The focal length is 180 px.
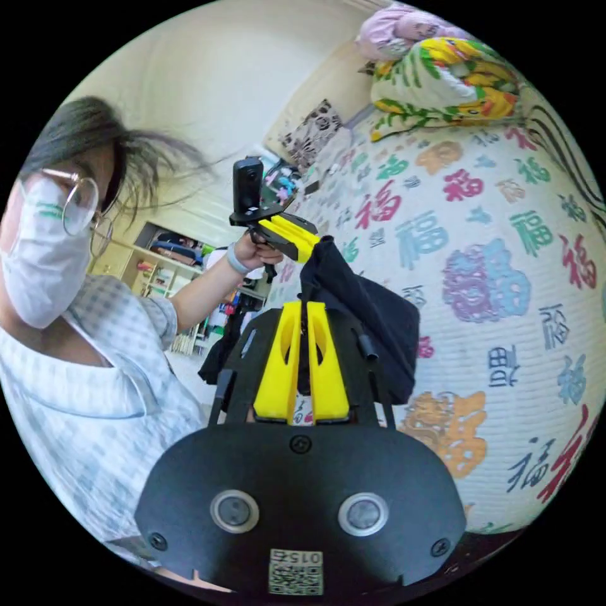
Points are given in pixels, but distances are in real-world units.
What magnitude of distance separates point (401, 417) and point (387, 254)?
15.98 inches

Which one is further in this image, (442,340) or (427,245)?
(427,245)

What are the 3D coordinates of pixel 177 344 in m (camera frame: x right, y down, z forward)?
(-1.761, 0.517, 2.111)

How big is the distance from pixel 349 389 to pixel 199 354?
2901mm

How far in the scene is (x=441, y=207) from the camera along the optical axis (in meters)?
0.326

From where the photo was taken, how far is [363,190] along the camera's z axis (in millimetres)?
646

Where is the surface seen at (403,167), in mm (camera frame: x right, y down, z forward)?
(372, -518, 472)

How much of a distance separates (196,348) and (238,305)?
0.941m

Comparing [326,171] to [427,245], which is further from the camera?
[326,171]

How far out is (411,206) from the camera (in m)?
0.409

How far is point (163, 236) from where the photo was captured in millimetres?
2223

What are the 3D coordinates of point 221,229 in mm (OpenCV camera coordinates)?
(-1323, -1274, 2575)

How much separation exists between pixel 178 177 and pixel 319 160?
8.554ft

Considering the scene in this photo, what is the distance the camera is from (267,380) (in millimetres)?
69

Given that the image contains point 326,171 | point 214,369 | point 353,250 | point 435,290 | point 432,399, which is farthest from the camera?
point 326,171

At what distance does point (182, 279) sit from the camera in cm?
265.4

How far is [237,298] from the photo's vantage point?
2.608m

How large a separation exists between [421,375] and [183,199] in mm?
3505

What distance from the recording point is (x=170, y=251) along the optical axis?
2160 mm

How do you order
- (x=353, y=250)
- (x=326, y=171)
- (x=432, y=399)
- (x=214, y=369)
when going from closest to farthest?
(x=432, y=399)
(x=353, y=250)
(x=214, y=369)
(x=326, y=171)

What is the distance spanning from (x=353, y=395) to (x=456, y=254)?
402 millimetres

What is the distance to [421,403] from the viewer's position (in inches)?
10.20

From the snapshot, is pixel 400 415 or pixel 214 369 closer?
pixel 400 415
